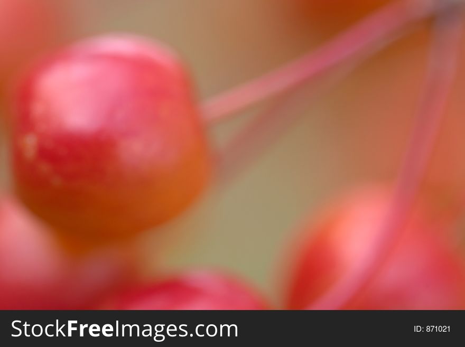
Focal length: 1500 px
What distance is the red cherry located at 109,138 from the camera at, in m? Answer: 0.07 metres, roughly.
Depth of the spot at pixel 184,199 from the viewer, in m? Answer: It's roughly 0.08 metres from the lens.
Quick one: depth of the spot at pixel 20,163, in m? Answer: It's roughly 0.07 metres from the lens.
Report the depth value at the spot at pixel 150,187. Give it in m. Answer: Looks like 0.07 metres.
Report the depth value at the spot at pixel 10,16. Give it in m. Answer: The spot at pixel 10,16 sits about 0.09 metres away.
